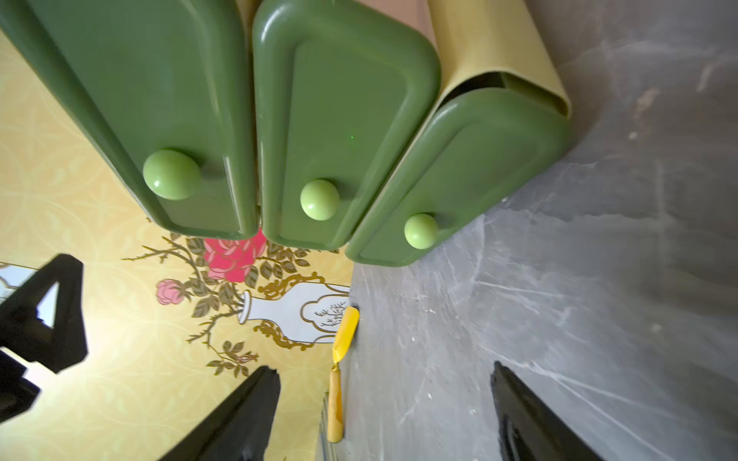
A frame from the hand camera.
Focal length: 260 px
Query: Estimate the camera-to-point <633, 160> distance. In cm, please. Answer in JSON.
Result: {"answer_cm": 10.9}
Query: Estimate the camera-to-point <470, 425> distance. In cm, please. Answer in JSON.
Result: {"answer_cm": 17.1}
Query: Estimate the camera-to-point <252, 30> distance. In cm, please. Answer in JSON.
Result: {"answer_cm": 9.2}
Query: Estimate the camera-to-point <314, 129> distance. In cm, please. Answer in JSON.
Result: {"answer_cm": 12.4}
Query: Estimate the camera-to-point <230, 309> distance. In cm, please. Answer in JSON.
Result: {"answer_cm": 52.3}
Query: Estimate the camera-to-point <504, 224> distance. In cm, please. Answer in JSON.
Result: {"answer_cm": 16.7}
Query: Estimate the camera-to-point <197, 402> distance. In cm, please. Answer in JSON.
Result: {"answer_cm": 52.0}
